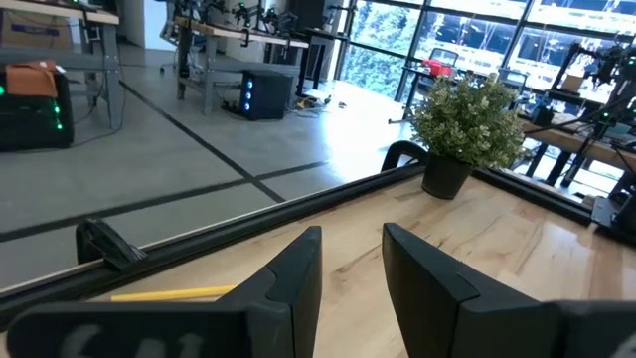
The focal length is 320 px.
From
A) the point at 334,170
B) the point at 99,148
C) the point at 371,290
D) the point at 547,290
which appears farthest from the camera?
the point at 334,170

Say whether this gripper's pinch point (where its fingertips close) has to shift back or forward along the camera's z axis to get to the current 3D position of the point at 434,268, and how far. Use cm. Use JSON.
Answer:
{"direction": "back", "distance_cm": 3.8}

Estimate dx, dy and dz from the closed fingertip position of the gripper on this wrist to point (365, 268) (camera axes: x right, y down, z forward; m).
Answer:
(0.041, 0.080, 0.262)

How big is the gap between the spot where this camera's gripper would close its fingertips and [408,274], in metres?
0.031

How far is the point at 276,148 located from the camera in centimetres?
281.1

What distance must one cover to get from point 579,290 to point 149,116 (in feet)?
10.308

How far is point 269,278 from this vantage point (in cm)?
6.8

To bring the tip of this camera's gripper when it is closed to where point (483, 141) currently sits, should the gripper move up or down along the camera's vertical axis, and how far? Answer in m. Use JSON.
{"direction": "up", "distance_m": 0.083}

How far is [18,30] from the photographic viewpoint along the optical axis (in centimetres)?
214.9

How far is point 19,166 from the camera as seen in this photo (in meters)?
1.786

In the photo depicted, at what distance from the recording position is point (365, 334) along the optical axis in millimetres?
290

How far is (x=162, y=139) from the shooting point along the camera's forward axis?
249.2 cm

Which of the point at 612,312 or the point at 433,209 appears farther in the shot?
the point at 433,209

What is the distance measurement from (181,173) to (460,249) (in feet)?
6.550

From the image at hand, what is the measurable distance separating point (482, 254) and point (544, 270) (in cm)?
8.9

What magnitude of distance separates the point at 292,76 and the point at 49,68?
6.828ft

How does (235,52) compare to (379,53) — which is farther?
(379,53)

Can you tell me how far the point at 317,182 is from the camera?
2.393 m

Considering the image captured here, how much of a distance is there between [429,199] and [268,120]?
303.2 cm

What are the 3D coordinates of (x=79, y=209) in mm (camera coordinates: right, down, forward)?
(-1200, 131, 1587)

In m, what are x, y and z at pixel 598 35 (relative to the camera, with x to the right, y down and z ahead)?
(2.844, -1.513, 3.273)

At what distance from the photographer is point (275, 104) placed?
3.392 meters

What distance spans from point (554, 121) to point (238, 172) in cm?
195.5

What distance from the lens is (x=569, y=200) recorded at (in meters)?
0.685

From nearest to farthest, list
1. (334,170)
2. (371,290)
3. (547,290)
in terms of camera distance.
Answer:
(371,290) < (547,290) < (334,170)

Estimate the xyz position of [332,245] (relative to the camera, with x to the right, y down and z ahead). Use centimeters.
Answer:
(1.4, 7.7, 39.9)
